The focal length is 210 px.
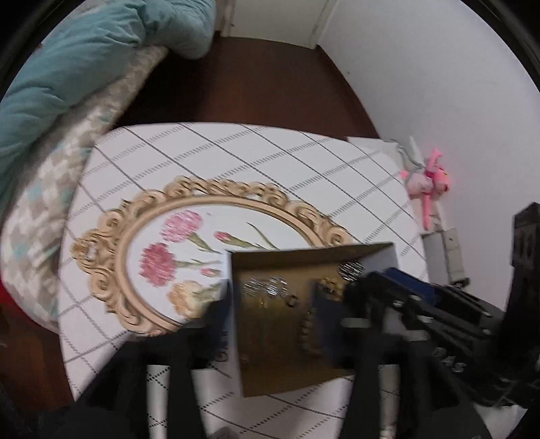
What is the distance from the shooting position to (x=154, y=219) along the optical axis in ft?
0.701

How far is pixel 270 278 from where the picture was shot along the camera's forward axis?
0.723 feet

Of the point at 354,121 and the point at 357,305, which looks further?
the point at 354,121

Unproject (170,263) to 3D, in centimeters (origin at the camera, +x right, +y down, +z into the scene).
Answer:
(-11.0, 3.7, 20.3)

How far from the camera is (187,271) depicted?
0.205 m

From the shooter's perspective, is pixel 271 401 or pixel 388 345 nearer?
pixel 388 345

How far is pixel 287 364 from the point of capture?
7.53 inches

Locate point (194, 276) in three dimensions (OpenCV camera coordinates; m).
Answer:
(-0.082, 0.050, 0.205)

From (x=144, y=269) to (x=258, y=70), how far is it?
4.648ft

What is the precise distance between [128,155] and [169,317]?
0.744 ft

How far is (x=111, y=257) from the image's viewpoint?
185mm

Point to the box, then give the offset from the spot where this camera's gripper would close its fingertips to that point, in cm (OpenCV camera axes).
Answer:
(290,365), offset (2.0, 11.1, 5.7)

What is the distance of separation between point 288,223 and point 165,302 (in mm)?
168

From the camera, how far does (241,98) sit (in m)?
0.937

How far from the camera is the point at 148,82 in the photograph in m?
0.855

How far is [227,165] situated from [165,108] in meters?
0.899

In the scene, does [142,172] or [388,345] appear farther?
[142,172]

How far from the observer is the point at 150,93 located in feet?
2.710
